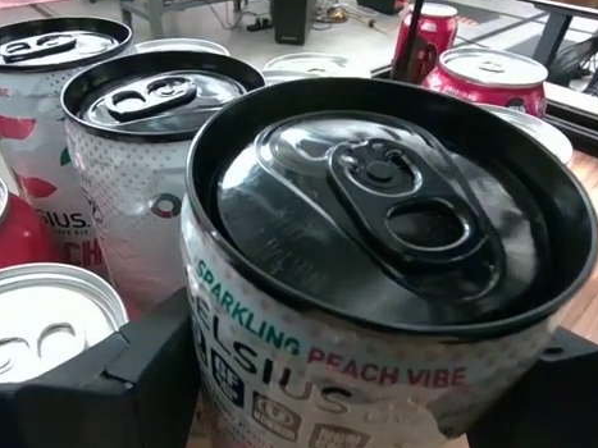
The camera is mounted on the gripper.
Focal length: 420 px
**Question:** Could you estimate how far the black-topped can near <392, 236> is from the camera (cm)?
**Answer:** 6.6 cm

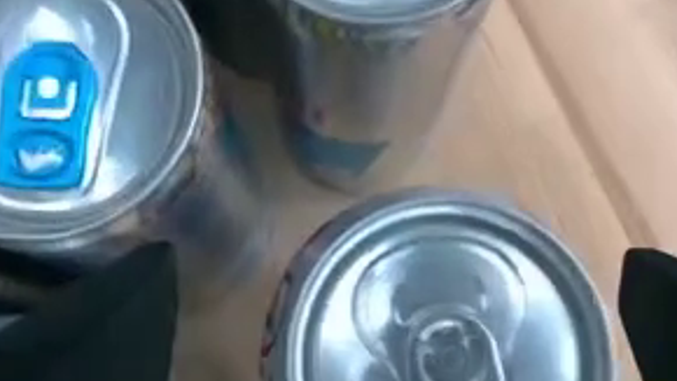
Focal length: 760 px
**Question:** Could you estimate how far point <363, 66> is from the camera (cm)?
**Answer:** 14.5 cm

